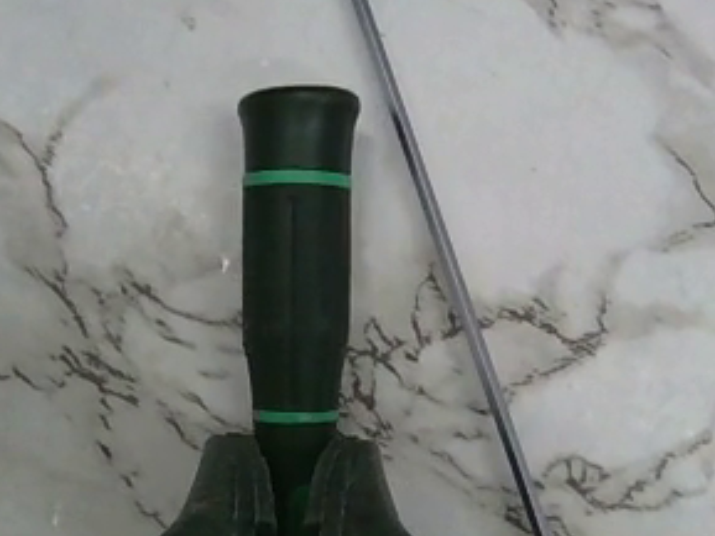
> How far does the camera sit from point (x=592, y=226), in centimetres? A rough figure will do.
16 cm.
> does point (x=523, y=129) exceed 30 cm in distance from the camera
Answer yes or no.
no
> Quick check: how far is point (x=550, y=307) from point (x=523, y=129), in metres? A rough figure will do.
Best guess: 0.03 m.
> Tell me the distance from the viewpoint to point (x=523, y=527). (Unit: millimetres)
About 154 mm from the camera.
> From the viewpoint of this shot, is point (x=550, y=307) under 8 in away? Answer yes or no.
yes
